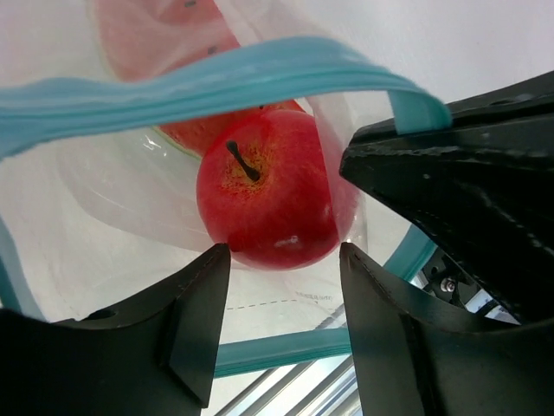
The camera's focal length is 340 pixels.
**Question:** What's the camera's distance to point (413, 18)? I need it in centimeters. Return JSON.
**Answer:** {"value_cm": 26.3}

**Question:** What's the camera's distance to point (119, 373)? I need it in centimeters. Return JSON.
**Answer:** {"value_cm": 5.7}

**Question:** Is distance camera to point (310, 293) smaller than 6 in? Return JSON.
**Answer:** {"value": false}

